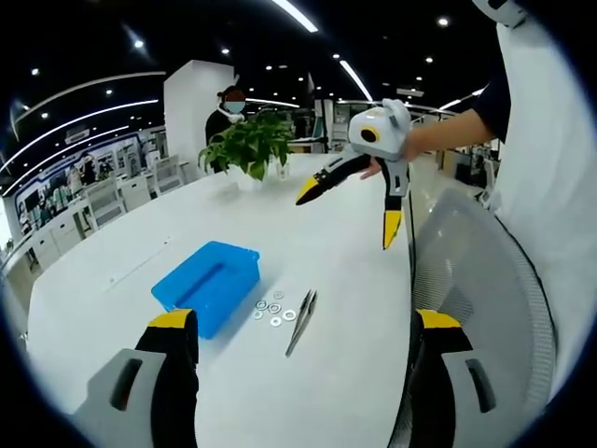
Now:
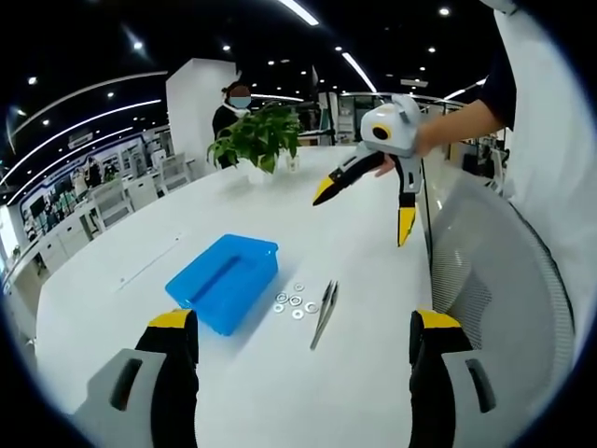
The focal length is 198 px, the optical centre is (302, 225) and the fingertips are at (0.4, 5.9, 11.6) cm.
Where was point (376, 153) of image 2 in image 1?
[362, 156]
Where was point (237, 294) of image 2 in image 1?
[217, 300]
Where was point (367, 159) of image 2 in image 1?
[353, 161]
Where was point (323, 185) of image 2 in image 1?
[307, 185]
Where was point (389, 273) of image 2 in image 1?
[370, 283]
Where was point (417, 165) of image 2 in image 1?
[404, 169]
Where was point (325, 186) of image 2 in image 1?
[309, 186]
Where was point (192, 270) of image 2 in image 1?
[177, 274]
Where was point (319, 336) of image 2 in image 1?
[295, 344]
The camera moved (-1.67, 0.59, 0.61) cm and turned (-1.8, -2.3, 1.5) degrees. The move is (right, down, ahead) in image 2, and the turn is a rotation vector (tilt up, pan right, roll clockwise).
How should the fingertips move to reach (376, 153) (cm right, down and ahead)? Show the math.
In image 1: (362, 156)
Lens distortion: too large to triangulate
Depth: about 26.8 cm
Right of the camera: about 11.1 cm
Down from the camera: about -10.8 cm
Offset = (right, down, depth) - fingertips = (11.1, -10.8, 26.8) - (0.4, 5.9, 11.6) = (10.7, -16.7, 15.2) cm
If I closed now, would that point be between the fingertips? no
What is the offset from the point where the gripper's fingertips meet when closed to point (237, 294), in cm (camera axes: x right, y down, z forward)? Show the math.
In image 1: (217, 300)
Lens distortion: too large to triangulate
Depth: about 23.3 cm
Right of the camera: about -8.4 cm
Down from the camera: about 8.9 cm
Offset = (right, down, depth) - fingertips = (-8.4, 8.9, 23.3) - (0.4, 5.9, 11.6) = (-8.8, 3.0, 11.7) cm
If I closed now, would that point be between the fingertips? no
